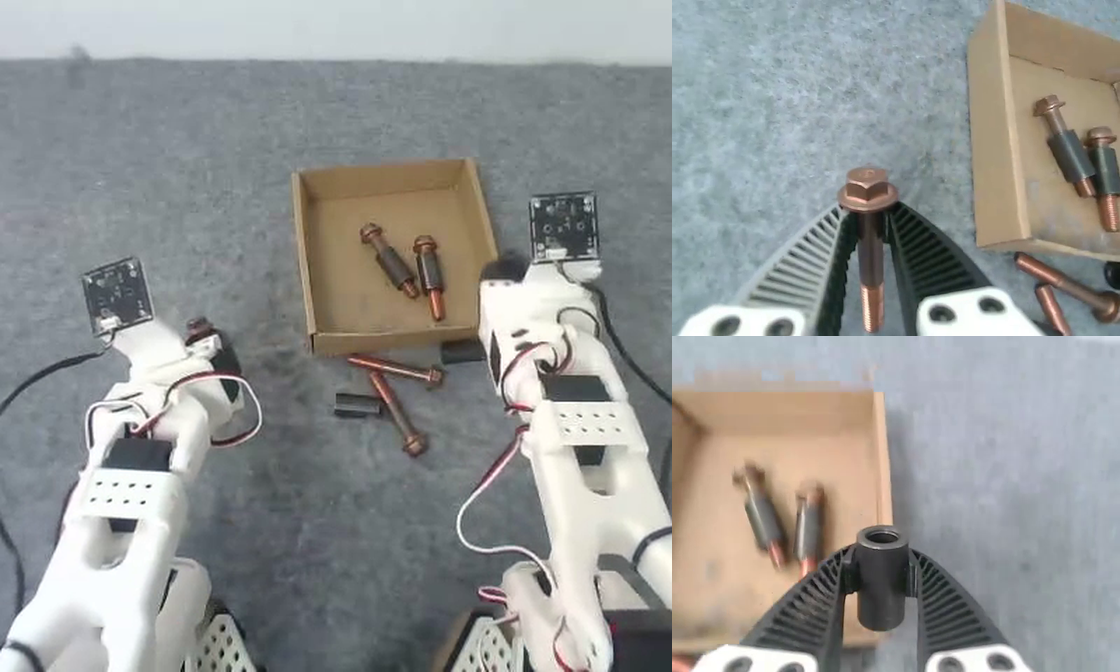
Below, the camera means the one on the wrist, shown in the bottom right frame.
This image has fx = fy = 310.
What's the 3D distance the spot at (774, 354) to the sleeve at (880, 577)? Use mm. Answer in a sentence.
From the spot at (774, 354) to the sleeve at (880, 577) it is 285 millimeters.
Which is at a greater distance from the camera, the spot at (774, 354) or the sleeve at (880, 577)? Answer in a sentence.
For the spot at (774, 354) versus the sleeve at (880, 577), the deeper object is the spot at (774, 354).
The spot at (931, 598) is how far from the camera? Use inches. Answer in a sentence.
Seen from the camera, the spot at (931, 598) lies at a depth of 3.8 inches.
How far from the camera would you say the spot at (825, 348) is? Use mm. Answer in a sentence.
The camera is separated from the spot at (825, 348) by 315 millimeters.
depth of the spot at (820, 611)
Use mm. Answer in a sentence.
The spot at (820, 611) appears at a camera distance of 90 millimeters.
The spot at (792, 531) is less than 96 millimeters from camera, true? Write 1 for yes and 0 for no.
0
